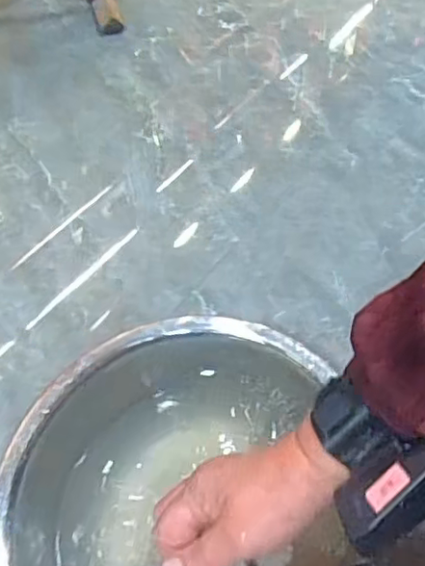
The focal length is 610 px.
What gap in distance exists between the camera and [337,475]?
357 millimetres

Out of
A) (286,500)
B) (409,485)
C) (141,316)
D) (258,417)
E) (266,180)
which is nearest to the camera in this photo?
(409,485)

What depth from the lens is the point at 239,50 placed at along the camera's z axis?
0.89 m

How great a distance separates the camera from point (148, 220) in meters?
0.74

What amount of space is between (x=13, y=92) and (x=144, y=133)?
0.20 meters

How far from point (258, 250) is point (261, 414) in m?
0.21

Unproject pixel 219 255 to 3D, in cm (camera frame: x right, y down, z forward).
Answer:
(0.9, -3.3, 70.7)

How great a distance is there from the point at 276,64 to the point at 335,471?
669mm

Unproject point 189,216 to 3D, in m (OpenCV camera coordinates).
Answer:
(-0.026, -0.082, 0.742)

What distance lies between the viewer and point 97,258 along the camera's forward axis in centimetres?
71.2

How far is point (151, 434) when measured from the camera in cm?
56.9

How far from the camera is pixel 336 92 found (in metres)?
0.83

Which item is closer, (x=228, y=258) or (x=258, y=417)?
(x=258, y=417)

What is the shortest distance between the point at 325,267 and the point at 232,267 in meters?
0.11

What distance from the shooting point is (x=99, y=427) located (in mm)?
571

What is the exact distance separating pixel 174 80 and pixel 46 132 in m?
0.19

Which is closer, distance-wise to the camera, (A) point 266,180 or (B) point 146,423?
(B) point 146,423

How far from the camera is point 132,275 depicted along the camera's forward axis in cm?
70.5

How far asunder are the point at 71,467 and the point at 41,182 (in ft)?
1.21

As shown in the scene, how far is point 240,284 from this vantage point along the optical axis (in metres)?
0.69

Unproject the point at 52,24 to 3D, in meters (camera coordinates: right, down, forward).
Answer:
(-0.238, -0.390, 0.916)

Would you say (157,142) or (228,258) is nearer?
(228,258)

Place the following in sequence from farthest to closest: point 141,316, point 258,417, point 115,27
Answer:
point 115,27
point 141,316
point 258,417
